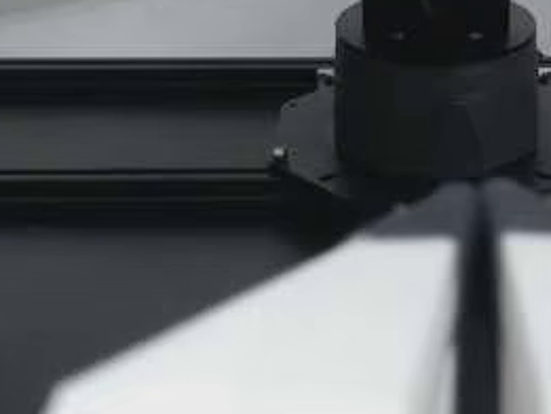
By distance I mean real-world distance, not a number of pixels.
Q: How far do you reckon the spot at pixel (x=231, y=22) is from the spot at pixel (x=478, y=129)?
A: About 0.387 meters, straight-line.
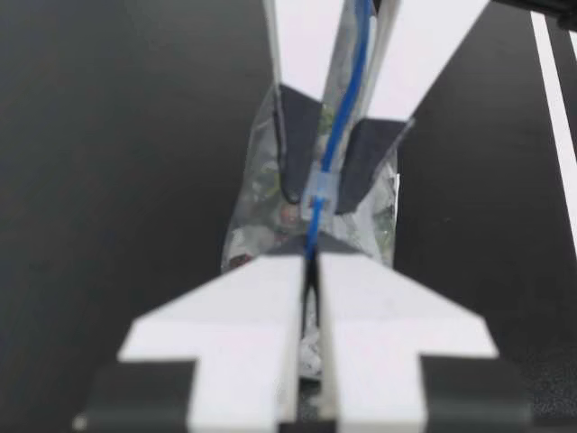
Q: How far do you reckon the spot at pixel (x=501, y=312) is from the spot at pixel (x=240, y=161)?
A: About 0.170 meters, straight-line.
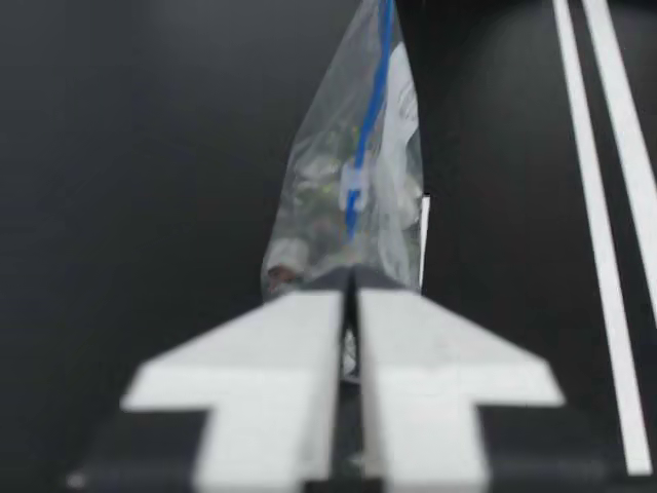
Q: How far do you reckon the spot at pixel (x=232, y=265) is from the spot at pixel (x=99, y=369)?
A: About 0.087 meters, straight-line.
